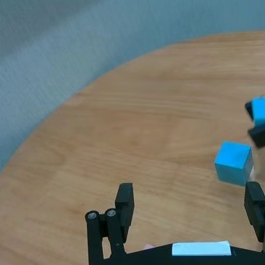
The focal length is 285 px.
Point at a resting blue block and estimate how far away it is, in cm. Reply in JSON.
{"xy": [234, 161], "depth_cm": 27.9}
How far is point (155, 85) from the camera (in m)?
0.471
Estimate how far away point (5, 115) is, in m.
0.443
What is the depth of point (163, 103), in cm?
43.1
